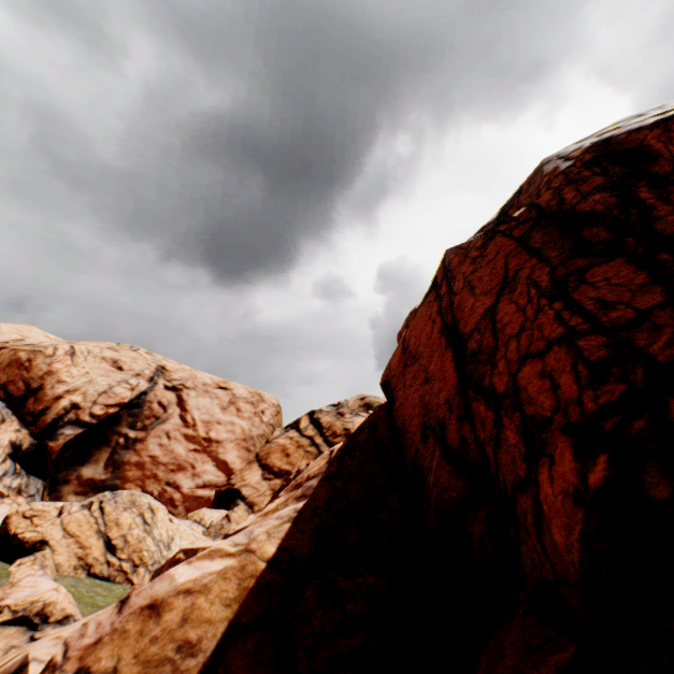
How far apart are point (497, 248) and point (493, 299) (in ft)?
6.08

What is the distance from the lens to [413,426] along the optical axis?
11192mm

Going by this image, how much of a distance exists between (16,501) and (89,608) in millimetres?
15276

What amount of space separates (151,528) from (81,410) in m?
14.5

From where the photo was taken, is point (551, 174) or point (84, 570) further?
point (84, 570)

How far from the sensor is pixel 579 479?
5032mm

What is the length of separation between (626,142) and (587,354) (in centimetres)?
705

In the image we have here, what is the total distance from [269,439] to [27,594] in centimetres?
2689

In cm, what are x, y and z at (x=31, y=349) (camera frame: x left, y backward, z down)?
(2676, -3012, 115)

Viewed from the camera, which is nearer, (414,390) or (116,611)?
(116,611)

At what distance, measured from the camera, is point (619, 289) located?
627cm

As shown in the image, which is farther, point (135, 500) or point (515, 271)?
point (135, 500)

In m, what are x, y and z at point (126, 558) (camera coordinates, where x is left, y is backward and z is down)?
(11.90, -19.40, 12.52)

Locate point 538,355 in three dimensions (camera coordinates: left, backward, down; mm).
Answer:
(-3937, -6739, 362)

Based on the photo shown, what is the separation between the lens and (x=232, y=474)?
117 ft

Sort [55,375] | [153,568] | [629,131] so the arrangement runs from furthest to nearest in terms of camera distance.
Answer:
[55,375] → [153,568] → [629,131]

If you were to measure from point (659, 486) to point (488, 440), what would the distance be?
3.10 metres

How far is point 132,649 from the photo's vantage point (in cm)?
669

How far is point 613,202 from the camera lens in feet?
24.8

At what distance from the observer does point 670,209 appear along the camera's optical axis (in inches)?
276

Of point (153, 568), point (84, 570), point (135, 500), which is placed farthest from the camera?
point (135, 500)

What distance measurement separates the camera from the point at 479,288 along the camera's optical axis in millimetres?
9532

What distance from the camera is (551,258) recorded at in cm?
792
